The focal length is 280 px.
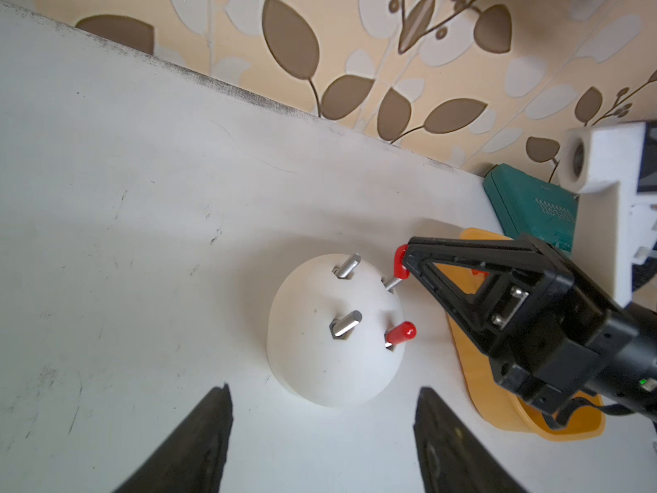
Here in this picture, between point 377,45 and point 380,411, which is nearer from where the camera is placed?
point 380,411

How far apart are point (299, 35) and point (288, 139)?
0.462ft

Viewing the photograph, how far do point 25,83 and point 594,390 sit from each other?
1.848 ft

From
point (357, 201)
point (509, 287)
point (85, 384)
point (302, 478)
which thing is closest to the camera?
point (509, 287)

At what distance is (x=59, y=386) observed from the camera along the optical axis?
19.4cm

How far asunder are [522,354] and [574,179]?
0.331 ft

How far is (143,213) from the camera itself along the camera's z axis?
279mm

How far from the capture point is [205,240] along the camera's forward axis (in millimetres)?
293

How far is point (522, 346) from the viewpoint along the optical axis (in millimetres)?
173

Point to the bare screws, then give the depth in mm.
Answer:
[345,328], 182 mm

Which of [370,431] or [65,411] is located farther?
[370,431]

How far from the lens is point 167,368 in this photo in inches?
8.90

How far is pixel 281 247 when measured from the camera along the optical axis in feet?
1.08

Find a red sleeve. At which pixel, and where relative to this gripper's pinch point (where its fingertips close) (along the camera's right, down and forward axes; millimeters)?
(398, 266), offset (55, -36, 114)

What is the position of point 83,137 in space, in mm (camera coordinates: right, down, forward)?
(-264, -110, 290)

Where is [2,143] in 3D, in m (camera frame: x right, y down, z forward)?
(-0.309, -0.091, 0.254)

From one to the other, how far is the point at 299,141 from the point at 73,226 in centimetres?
30.1

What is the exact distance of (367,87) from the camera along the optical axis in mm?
481

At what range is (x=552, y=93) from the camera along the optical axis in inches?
20.66
